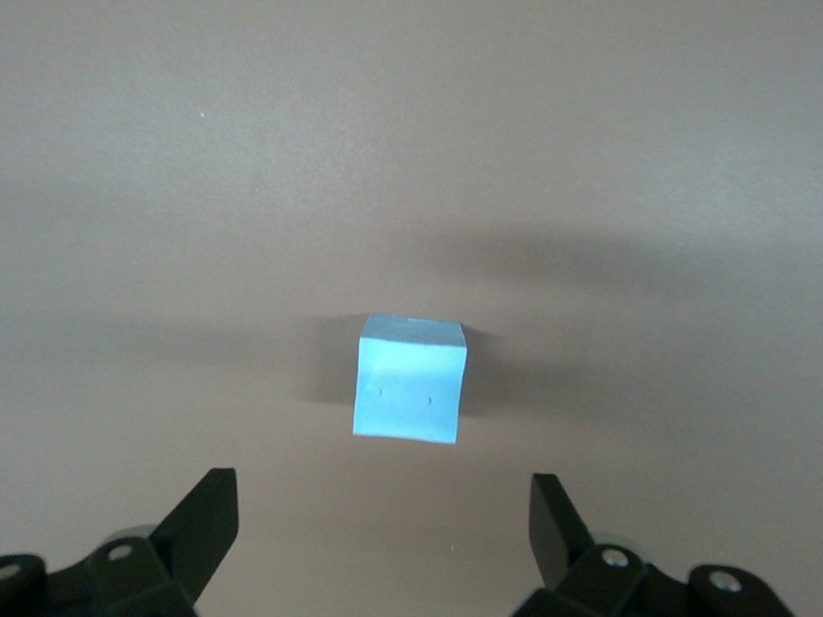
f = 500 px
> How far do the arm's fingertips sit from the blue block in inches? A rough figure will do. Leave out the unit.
5
